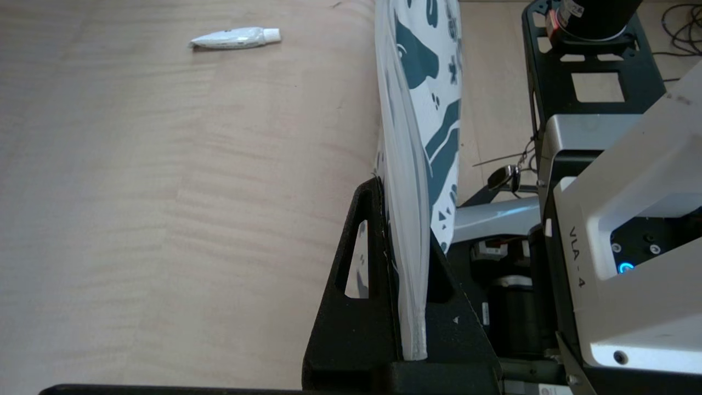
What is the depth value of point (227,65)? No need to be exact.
Roughly 283 mm.
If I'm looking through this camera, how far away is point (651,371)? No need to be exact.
I'd estimate 318 mm.
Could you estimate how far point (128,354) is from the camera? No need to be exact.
Maybe 192 mm.
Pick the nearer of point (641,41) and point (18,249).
It's point (18,249).
